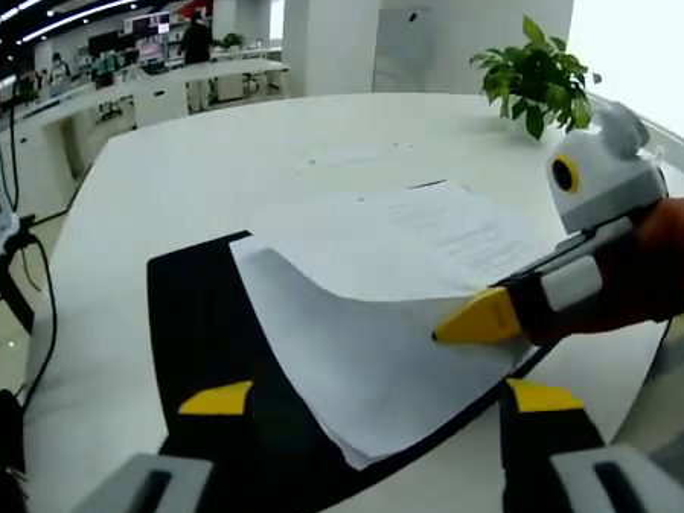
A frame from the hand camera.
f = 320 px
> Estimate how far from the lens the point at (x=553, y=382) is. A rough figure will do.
23 centimetres
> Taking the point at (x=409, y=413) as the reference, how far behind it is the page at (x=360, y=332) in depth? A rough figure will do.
6 centimetres
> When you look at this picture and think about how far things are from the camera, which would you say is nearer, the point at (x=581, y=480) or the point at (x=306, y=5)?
the point at (x=581, y=480)
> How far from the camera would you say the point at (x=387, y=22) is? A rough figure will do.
289 centimetres
